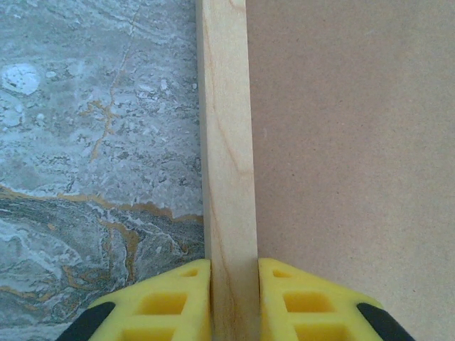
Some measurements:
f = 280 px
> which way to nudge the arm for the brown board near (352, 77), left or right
Right
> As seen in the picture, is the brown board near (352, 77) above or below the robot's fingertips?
Above
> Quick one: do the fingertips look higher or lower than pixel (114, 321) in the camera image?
Higher
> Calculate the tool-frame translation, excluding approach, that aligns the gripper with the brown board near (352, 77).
Right by 47 millimetres, up by 57 millimetres
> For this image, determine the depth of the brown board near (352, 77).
112 millimetres
